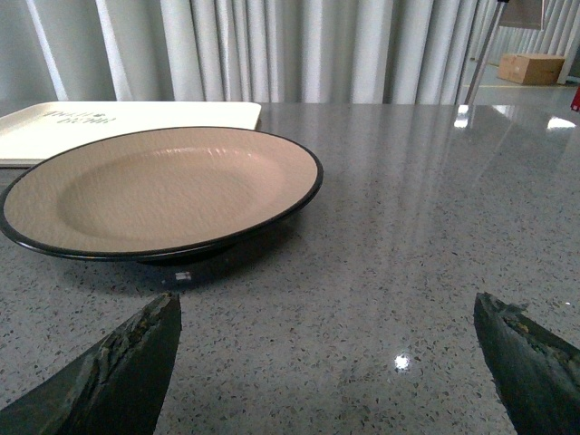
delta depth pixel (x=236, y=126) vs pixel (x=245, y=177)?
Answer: 20.7 centimetres
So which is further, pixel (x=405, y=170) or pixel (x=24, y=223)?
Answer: pixel (x=405, y=170)
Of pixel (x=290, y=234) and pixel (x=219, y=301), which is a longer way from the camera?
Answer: pixel (x=290, y=234)
